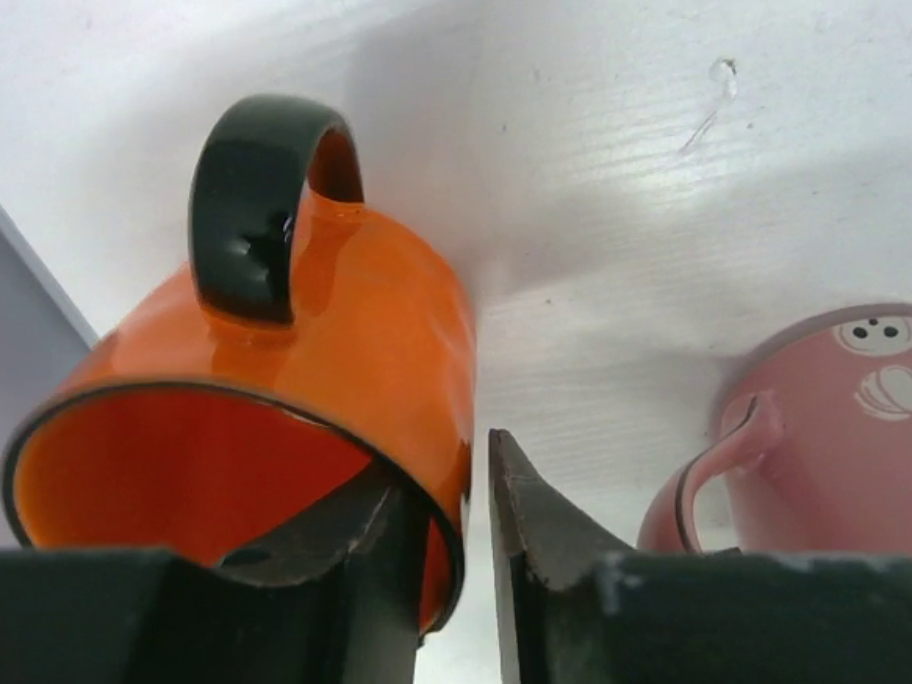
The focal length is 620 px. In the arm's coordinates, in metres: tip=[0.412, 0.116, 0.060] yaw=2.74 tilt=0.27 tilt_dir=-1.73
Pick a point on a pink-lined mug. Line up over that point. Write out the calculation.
Pink-lined mug: at (848, 446)
Where the gripper would land: (457, 439)
Offset right in the image ≈ 0.091 m
Offset up in the image ≈ 0.004 m
Image right, in the arm's axes = (cos(yaw), sin(yaw)) = (cos(2.74), sin(2.74)) = (-0.920, 0.391)
Image up, in the arm's axes = (-sin(yaw), cos(yaw)) = (-0.391, -0.920)
Move = offset right × image right + offset up × image up = 0.091 × (-0.920, 0.391) + 0.004 × (-0.391, -0.920) = (-0.085, 0.032) m
New position = tip + move = (0.412, 0.116) + (-0.085, 0.032) = (0.327, 0.148) m
Length of the move = √((-0.085)² + 0.032²) = 0.091 m
Lined up already (within 0.02 m)? 0.091 ≥ 0.02, so no
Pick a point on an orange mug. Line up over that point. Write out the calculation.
Orange mug: at (302, 354)
Where the gripper would land: (457, 439)
Offset right in the image ≈ -0.022 m
Offset up in the image ≈ 0.044 m
Image right, in the arm's axes = (cos(yaw), sin(yaw)) = (cos(2.74), sin(2.74)) = (-0.920, 0.391)
Image up, in the arm's axes = (-sin(yaw), cos(yaw)) = (-0.391, -0.920)
Move = offset right × image right + offset up × image up = -0.022 × (-0.920, 0.391) + 0.044 × (-0.391, -0.920) = (0.003, -0.049) m
New position = tip + move = (0.412, 0.116) + (0.003, -0.049) = (0.415, 0.067) m
Length of the move = √(0.003² + (-0.049)²) = 0.049 m
Lined up already (within 0.02 m)? 0.049 ≥ 0.02, so no
